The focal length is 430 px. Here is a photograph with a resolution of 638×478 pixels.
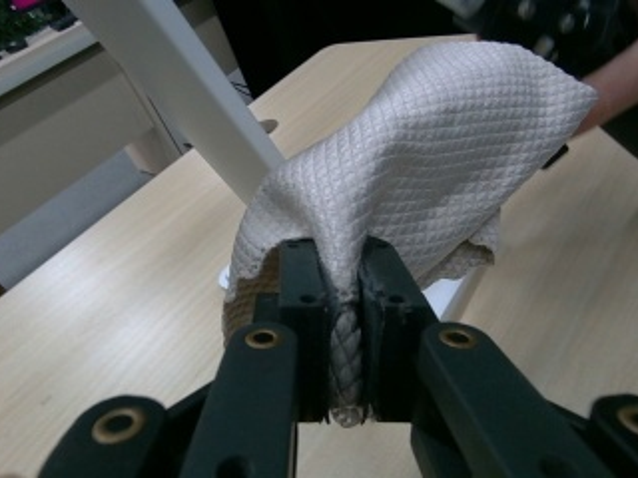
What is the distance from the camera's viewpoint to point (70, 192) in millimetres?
2351

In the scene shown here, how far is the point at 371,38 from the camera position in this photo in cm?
144.2

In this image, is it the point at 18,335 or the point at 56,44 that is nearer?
the point at 18,335

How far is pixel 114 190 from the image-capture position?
85.89 inches

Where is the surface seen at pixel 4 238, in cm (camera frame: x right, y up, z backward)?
(-165.0, 0.5, -217.9)

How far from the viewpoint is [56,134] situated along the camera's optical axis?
1.431m

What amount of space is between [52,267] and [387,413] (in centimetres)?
49.7

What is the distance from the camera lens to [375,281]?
8.3cm

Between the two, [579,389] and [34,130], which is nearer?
[579,389]

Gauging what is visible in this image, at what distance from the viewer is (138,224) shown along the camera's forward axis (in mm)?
479

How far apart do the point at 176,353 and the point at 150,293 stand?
0.085 meters

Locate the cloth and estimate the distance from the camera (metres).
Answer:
(415, 170), 0.104 metres

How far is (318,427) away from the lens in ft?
0.791

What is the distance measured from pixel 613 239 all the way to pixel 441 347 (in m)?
0.265

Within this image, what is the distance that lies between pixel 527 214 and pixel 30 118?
156.2 centimetres

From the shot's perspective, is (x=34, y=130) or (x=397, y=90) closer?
(x=397, y=90)

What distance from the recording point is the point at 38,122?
1.382 metres

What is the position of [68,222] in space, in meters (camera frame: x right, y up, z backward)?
(-1.244, 0.084, -2.084)
